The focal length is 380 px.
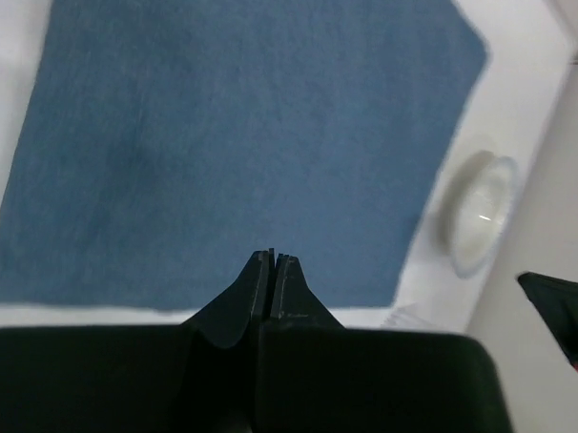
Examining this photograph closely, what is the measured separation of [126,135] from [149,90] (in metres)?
0.033

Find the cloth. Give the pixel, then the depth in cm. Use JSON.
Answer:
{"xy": [231, 132], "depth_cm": 28.7}

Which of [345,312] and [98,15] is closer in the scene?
[98,15]

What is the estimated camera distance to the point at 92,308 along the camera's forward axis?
0.268 m

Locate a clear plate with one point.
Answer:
(480, 213)

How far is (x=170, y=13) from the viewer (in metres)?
0.233

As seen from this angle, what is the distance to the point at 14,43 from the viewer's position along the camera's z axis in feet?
0.638

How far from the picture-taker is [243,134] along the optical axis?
0.294 metres

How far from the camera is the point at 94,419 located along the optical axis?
0.029 metres

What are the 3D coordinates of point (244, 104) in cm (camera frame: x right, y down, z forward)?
(-3.4, -8.5, 28.6)

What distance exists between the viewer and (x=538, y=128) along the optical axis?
699mm

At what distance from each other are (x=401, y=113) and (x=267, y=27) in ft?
0.638

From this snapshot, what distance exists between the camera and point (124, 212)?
0.258 metres

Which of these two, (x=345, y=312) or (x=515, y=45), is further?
(x=515, y=45)

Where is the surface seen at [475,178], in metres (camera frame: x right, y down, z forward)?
(0.275, -0.056, 0.551)

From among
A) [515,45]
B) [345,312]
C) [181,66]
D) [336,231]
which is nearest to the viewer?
[181,66]

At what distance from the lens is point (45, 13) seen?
0.198 m

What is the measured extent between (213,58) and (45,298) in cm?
19.7

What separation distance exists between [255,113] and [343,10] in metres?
0.119
